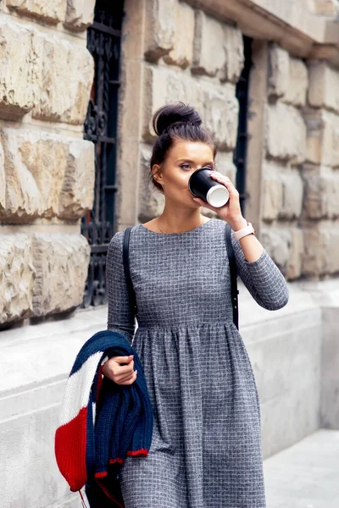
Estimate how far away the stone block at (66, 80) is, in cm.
592.9
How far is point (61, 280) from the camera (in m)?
5.982
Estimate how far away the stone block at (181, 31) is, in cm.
773.1
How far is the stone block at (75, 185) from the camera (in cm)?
616.3
